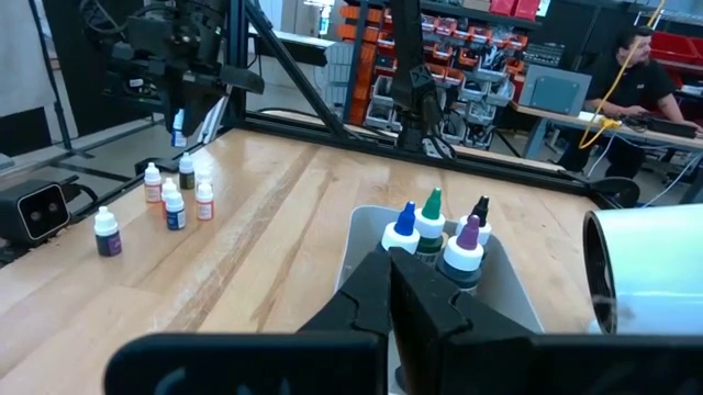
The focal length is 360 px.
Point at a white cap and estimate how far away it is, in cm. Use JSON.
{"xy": [105, 223], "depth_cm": 32.5}
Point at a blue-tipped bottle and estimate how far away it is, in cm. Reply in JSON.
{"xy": [401, 235], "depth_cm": 26.9}
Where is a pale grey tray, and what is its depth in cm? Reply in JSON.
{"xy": [501, 294], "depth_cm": 27.5}
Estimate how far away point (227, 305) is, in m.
0.309
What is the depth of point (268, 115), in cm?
76.2
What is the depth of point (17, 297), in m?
0.280
